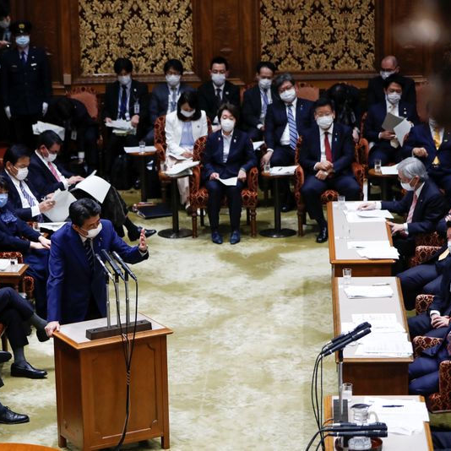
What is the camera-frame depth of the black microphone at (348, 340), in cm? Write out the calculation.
Edges: (320, 356), (369, 324)
Real span across the view ~ 23.8 cm
Span in pixels = sqrt((369 - 320)**2 + (356 - 324)**2) = 59 px
Focal length ~ 1930 px
Distance = focal length * real span / span in pixels = 1930 * 23.8 / 59 = 778.5 cm
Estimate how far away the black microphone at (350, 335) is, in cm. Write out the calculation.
Edges: (324, 348), (369, 323)
Real span across the view ~ 21.4 cm
Span in pixels = sqrt((369 - 324)**2 + (348 - 323)**2) = 51 px
Distance = focal length * real span / span in pixels = 1930 * 21.4 / 51 = 809.8 cm
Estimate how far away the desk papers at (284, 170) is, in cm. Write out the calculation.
Edges: (268, 171), (296, 169)
Real span across the view ~ 29.8 cm
Span in pixels = sqrt((296 - 268)**2 + (171 - 169)**2) = 28 px
Distance = focal length * real span / span in pixels = 1930 * 29.8 / 28 = 2054.1 cm
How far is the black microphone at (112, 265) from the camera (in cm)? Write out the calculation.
Edges: (103, 249), (123, 279)
Real span across the view ~ 19.3 cm
Span in pixels = sqrt((123 - 103)**2 + (279 - 249)**2) = 36 px
Distance = focal length * real span / span in pixels = 1930 * 19.3 / 36 = 1034.7 cm
